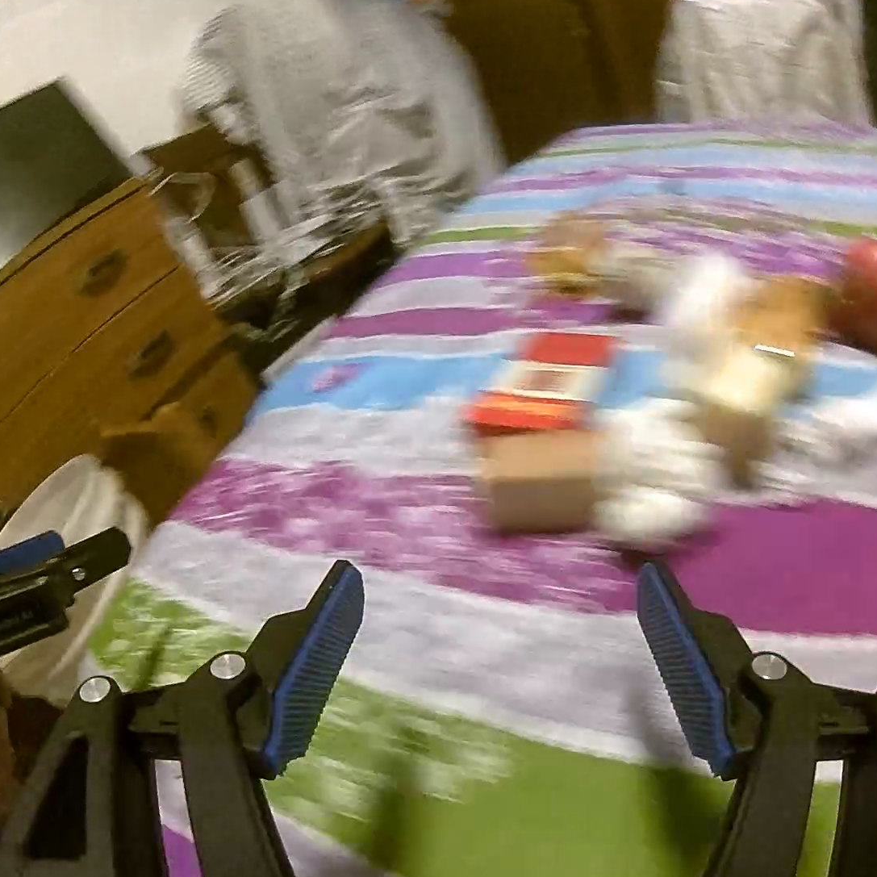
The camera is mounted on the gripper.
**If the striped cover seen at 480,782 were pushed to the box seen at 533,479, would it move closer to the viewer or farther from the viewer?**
Farther.

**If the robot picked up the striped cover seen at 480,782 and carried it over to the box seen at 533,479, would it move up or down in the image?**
Up.

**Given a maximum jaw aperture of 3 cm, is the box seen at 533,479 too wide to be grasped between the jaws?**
Yes.

